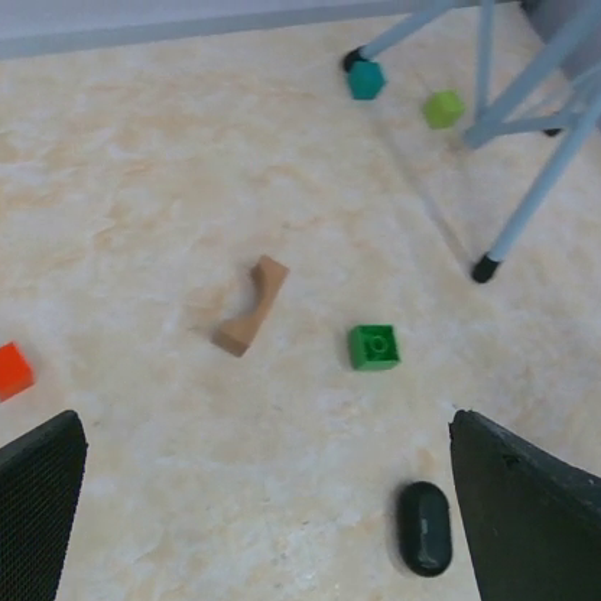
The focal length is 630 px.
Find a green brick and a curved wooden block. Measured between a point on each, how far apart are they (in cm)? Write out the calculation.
Green brick: at (372, 338), depth ≈ 48.7 cm
Curved wooden block: at (234, 333), depth ≈ 45.2 cm
Difference in the image plane ≈ 10.5 cm
Depth difference = 48.7 − 45.2 = 3.5 cm
Distance = √(difference in the image plane² + depth difference²) = √(10.5² + 3.5²) = 11.1 cm
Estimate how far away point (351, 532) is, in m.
0.449
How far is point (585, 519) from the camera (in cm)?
8.6
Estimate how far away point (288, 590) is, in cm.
42.0
